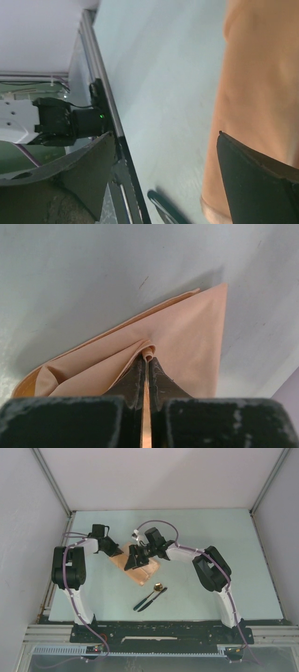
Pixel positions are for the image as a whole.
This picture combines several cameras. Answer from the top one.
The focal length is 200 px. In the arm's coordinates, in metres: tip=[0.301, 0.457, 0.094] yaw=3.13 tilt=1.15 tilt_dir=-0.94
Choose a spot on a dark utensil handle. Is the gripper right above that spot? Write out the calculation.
Dark utensil handle: pixel (166, 207)
Spot straight below the gripper: (227, 126)
Offset right in the image ≈ -0.099 m
Offset up in the image ≈ -0.128 m
Image right, in the arm's axes = (cos(yaw), sin(yaw)) = (cos(3.13), sin(3.13)) = (-1.000, 0.012)
Image up, in the arm's axes = (-sin(yaw), cos(yaw)) = (-0.012, -1.000)
Move = offset right · image right + offset up · image up = -0.099 · (-1.000, 0.012) + (-0.128) · (-0.012, -1.000) = (0.101, 0.127) m
Goal = tip + move = (0.301, 0.457) + (0.101, 0.127) = (0.402, 0.584) m
Distance to move = √(0.101² + 0.127²) = 0.162 m
Lined up (within 0.02 m)? 0.162 ≥ 0.02, so no
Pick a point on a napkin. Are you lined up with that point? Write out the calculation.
Napkin: pixel (285, 84)
Spot straight below the gripper: (227, 126)
Offset right in the image ≈ 0.050 m
Offset up in the image ≈ 0.038 m
Image right, in the arm's axes = (cos(yaw), sin(yaw)) = (cos(3.13), sin(3.13)) = (-1.000, 0.012)
Image up, in the arm's axes = (-sin(yaw), cos(yaw)) = (-0.012, -1.000)
Move = offset right · image right + offset up · image up = 0.050 · (-1.000, 0.012) + 0.038 · (-0.012, -1.000) = (-0.050, -0.037) m
Goal = tip + move = (0.301, 0.457) + (-0.050, -0.037) = (0.251, 0.420) m
Distance to move = √((-0.050)² + (-0.037)²) = 0.062 m
Lined up (within 0.02 m)? 0.062 ≥ 0.02, so no
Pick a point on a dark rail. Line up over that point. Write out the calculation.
Dark rail: pixel (108, 112)
Spot straight below the gripper: (227, 126)
Offset right in the image ≈ -0.295 m
Offset up in the image ≈ -0.004 m
Image right, in the arm's axes = (cos(yaw), sin(yaw)) = (cos(3.13), sin(3.13)) = (-1.000, 0.012)
Image up, in the arm's axes = (-sin(yaw), cos(yaw)) = (-0.012, -1.000)
Move = offset right · image right + offset up · image up = -0.295 · (-1.000, 0.012) + (-0.004) · (-0.012, -1.000) = (0.295, 0.000) m
Goal = tip + move = (0.301, 0.457) + (0.295, 0.000) = (0.596, 0.457) m
Distance to move = √(0.295² + 0.000²) = 0.295 m
Lined up already (within 0.02 m)? 0.295 ≥ 0.02, so no
